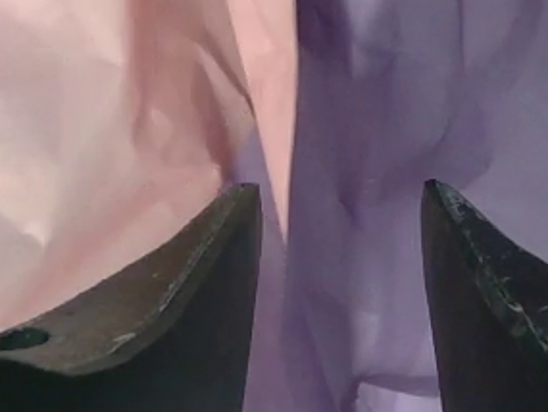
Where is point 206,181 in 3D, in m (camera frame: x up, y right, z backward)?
(0.007, -0.019, -0.216)

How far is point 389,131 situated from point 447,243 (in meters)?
0.09

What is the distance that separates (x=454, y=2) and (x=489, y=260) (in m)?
0.11

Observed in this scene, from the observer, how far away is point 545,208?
189 millimetres

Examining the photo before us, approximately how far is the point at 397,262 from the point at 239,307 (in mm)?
94

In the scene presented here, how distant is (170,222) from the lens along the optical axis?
0.722 feet

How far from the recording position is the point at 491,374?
8.3cm

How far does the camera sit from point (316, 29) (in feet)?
0.65

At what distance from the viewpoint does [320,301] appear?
21.2 cm

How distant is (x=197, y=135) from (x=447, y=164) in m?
0.07

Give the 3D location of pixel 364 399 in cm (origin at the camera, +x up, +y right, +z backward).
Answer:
(-5.4, 2.6, -21.7)

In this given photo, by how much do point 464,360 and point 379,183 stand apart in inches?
4.25

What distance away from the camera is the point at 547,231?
190 mm

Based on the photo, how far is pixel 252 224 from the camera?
5.54 inches

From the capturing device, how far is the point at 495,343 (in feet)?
0.27

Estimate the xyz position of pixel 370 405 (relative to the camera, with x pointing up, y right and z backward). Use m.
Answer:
(-0.055, 0.027, -0.216)

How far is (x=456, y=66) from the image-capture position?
0.625ft
